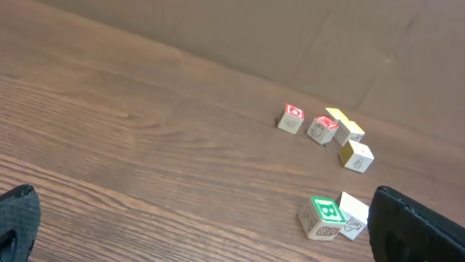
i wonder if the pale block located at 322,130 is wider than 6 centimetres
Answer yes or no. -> no
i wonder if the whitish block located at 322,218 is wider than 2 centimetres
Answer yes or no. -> yes
